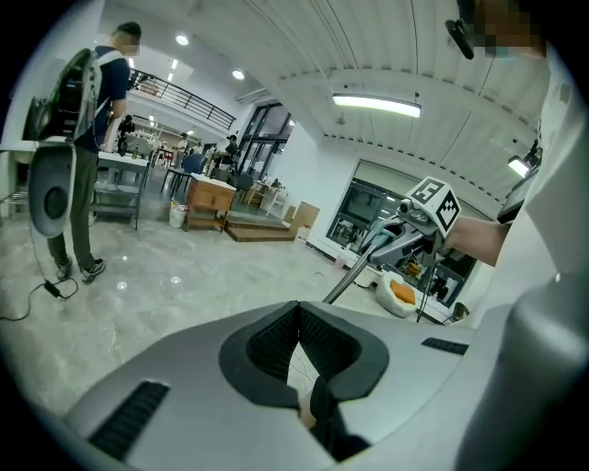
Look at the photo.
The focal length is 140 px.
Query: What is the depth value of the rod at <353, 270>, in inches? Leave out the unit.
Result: 9.3
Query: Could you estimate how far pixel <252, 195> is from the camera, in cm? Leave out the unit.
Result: 392.2
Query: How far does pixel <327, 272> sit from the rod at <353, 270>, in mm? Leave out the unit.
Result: 2333
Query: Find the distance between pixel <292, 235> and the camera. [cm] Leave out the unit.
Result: 331.1
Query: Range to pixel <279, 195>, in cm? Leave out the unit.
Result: 356.3
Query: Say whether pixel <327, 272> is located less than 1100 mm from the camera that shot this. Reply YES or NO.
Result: NO.
